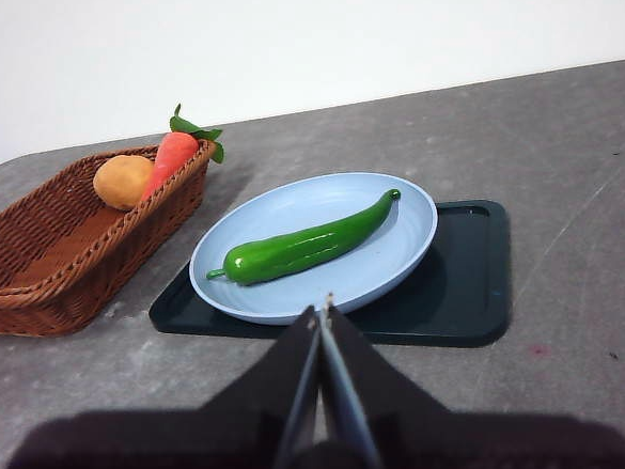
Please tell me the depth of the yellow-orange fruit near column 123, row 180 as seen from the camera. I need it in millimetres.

515 mm

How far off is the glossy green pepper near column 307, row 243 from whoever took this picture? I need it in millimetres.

369 mm

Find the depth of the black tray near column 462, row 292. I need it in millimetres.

321 mm

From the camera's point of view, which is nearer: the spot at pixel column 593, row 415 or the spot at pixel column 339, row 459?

the spot at pixel column 339, row 459

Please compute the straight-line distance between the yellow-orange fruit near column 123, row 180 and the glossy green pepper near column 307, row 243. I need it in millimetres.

253 mm

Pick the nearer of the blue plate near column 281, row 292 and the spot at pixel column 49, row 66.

the blue plate near column 281, row 292

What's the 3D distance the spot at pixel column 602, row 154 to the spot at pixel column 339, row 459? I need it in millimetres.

446 mm

